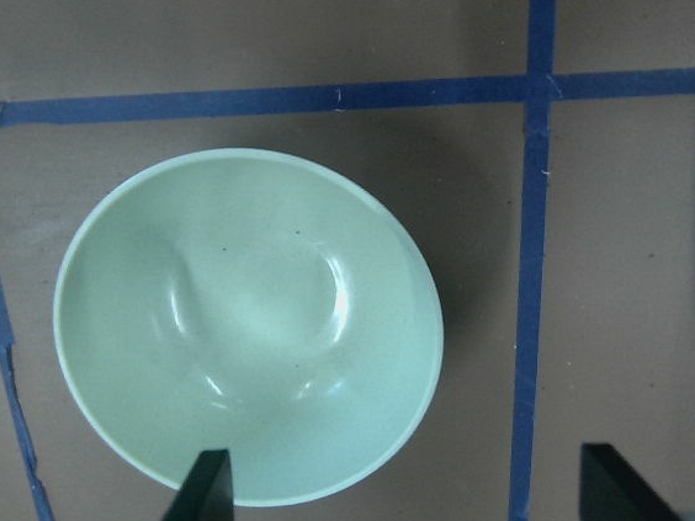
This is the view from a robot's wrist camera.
<question>I'd like to know how much farther the surface at 498,357 is than the surface at 95,351 from where the camera is. Reply in plain English.</question>
<answer>The front-to-back separation from the surface at 95,351 back to the surface at 498,357 is 1.6 inches.</answer>
<question>What's the distance to the surface at 675,318 from the camera position? Reply in plain English.</question>
<answer>The range from the camera to the surface at 675,318 is 9.7 inches.</answer>
<question>Estimate depth: the surface at 622,226. Reply in plain English.</question>
<answer>The surface at 622,226 appears at a camera distance of 9.3 inches.</answer>
<question>Compute the depth of the surface at 332,391 in camera coordinates. Reply in plain English.</question>
<answer>Along the camera's viewing axis, the surface at 332,391 is 9.8 inches out.</answer>
<question>Less than 8 inches from the camera: is that where the surface at 693,448 is? Write 1 for yes and 0 for no.</question>
<answer>0</answer>
<question>What is the direct line distance between the surface at 95,351 and the surface at 498,357? Reply in plain English.</question>
<answer>The real-world distance between the surface at 95,351 and the surface at 498,357 is approximately 6.6 inches.</answer>
<question>What depth would a depth sensor at the camera report for the surface at 35,175? Reply in plain English.</question>
<answer>The distance between the lens and the surface at 35,175 is 9.5 inches.</answer>
